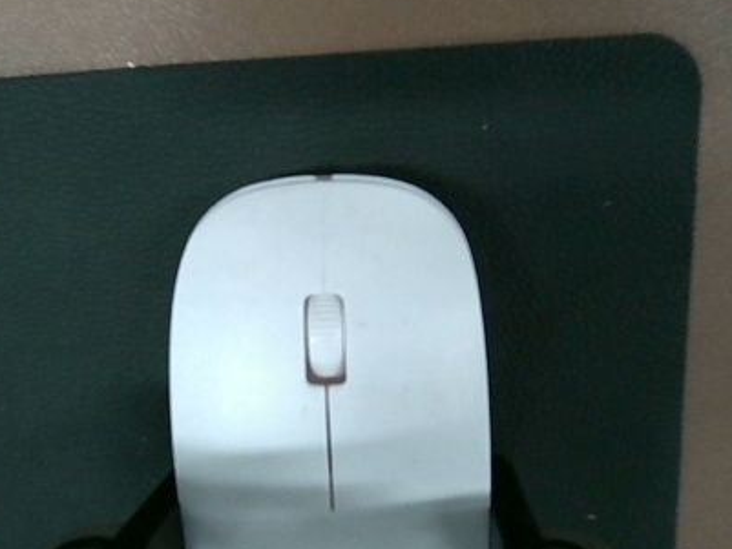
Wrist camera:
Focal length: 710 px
(1) Compute the depth of the point at (26,72) in camera coordinates.
Solution: around 141 mm
(2) Is it the case that the point at (294,385) lies farther from the camera than the point at (15,489)? (Y/N)
Solution: N
(3) How far away from the viewer does the point at (725,341) sit?
Solution: around 156 mm
(4) What's the camera depth reading for the point at (292,82)?
Solution: around 140 mm
